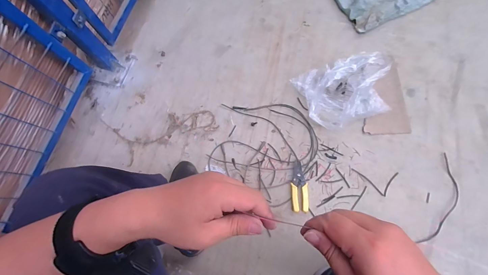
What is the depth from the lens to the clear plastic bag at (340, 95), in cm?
79.8
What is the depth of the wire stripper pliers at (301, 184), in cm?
77.6
